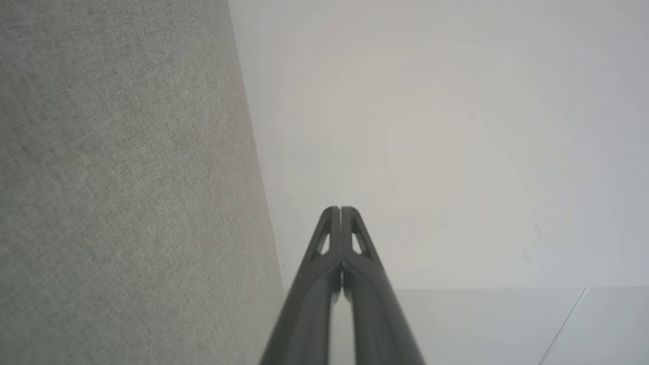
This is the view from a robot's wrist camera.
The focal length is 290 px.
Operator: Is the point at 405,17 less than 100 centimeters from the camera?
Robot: Yep
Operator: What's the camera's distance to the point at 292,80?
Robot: About 57.6 centimeters.
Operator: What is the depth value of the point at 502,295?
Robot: Roughly 73.7 centimeters from the viewpoint.
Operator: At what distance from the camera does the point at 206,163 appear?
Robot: Looks like 27.6 centimeters.
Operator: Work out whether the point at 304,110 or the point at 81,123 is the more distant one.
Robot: That's the point at 304,110.
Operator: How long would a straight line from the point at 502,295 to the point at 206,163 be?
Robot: About 81.2 centimeters, straight-line.
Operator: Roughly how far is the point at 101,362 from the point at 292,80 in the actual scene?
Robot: My estimate is 51.5 centimeters.
